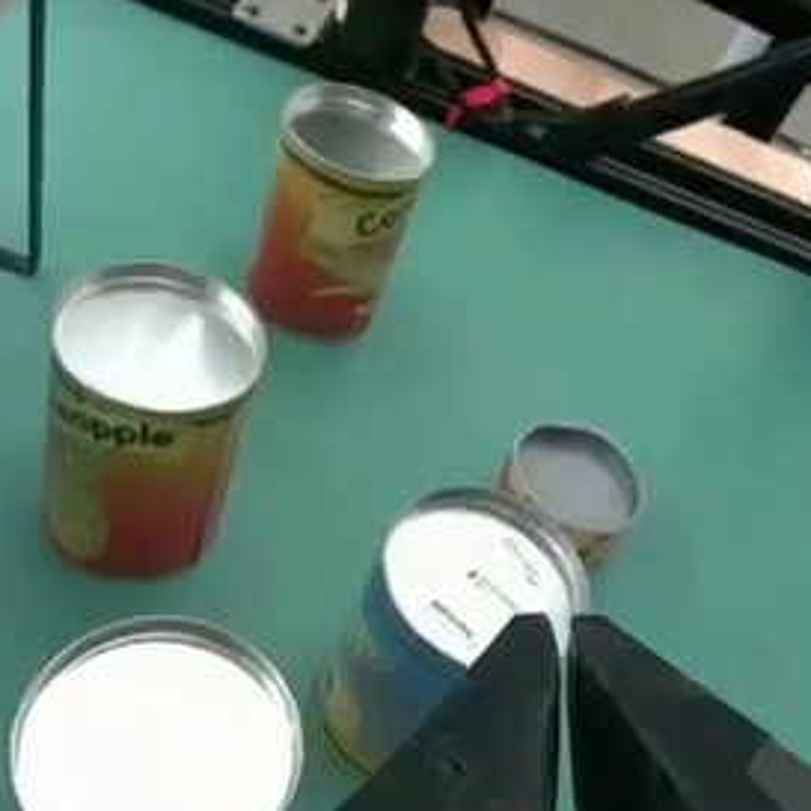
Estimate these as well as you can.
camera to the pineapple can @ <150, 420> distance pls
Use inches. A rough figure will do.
11 in
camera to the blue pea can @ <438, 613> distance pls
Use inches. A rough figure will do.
11 in
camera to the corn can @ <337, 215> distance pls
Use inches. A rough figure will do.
16 in
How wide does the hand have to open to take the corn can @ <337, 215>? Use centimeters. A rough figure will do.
6 cm
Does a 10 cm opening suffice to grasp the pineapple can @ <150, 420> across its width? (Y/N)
Y
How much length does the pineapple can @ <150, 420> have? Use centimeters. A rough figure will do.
11 cm
